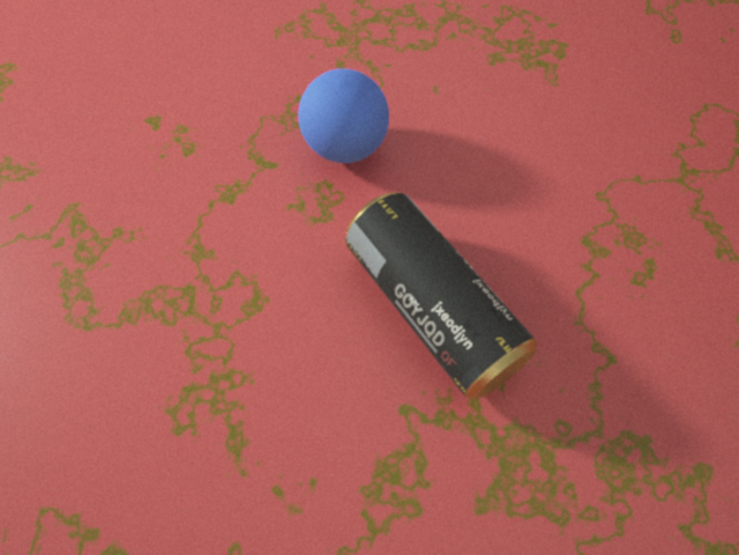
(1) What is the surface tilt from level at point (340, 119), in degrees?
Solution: 48°
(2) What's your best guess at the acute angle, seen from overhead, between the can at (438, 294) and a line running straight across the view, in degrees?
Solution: 55°
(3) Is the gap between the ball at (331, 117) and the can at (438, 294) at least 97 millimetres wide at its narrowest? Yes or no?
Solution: No
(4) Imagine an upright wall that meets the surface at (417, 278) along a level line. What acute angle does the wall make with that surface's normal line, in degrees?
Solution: 29°
